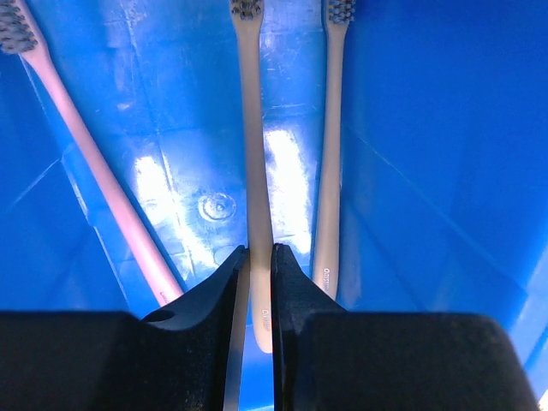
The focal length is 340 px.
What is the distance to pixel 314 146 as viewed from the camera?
0.160 meters

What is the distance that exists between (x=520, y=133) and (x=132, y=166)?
143mm

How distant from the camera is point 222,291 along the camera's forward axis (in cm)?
9.0

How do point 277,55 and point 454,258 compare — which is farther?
point 277,55

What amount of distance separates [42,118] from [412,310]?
0.522 feet

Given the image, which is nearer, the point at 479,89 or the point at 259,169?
the point at 479,89

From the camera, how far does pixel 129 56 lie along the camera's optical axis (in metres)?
0.128

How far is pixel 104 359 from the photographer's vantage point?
0.031 metres

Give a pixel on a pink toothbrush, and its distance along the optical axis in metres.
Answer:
[86,145], 0.138 metres

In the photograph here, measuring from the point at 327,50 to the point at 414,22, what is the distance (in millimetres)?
52

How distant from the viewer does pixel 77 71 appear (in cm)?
12.8

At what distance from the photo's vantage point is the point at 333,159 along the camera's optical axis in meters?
0.159

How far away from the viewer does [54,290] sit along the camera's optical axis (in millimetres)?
130

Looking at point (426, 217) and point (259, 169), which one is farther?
point (259, 169)

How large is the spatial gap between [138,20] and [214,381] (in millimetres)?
125

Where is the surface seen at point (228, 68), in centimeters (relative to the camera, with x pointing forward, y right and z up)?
(13.7, -2.0, 5.8)

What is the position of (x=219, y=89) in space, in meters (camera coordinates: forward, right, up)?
(0.141, -0.024, 0.051)

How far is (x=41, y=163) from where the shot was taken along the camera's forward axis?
13.0 cm
